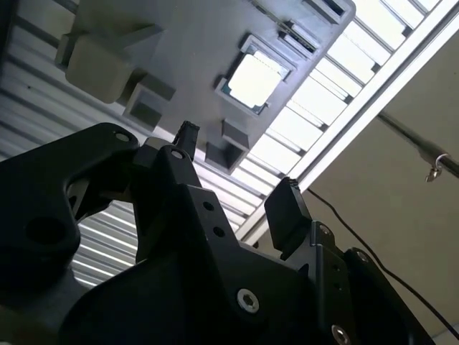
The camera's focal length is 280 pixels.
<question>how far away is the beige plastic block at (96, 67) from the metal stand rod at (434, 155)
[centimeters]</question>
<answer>About 50.4 centimetres.</answer>
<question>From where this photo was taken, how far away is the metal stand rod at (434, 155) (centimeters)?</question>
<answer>About 45.3 centimetres.</answer>
